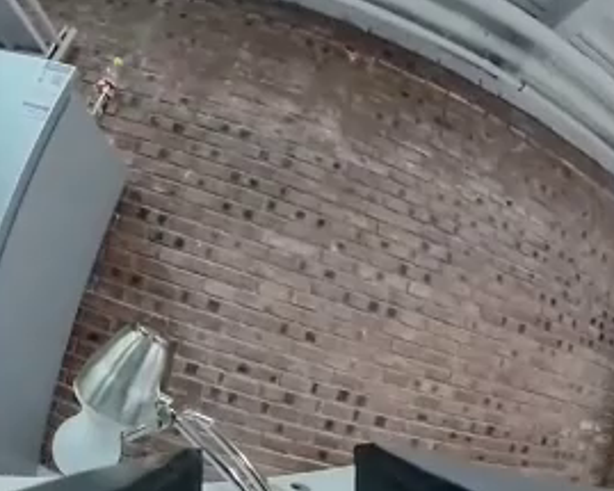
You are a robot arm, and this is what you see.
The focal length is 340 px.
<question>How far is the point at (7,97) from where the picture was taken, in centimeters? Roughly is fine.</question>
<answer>56 cm</answer>
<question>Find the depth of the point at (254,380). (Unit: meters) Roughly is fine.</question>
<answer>1.15 m</answer>
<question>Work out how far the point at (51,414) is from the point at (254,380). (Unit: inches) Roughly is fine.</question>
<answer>30 in</answer>
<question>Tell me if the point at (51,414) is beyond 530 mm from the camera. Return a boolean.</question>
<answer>true</answer>
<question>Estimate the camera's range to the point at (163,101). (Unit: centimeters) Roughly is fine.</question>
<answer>128 cm</answer>
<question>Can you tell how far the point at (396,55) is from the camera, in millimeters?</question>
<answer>1550 mm</answer>
